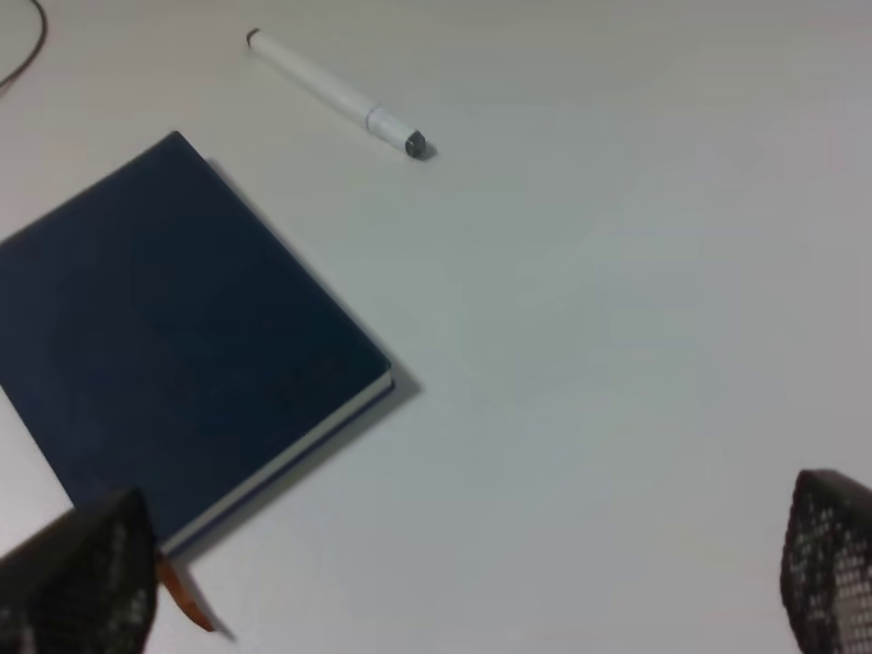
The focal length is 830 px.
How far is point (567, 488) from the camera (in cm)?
40.5
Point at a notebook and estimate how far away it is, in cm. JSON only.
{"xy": [165, 329], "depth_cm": 44.0}
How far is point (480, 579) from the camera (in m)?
0.385
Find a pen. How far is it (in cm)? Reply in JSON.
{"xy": [334, 96], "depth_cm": 54.7}
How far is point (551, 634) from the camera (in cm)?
37.2
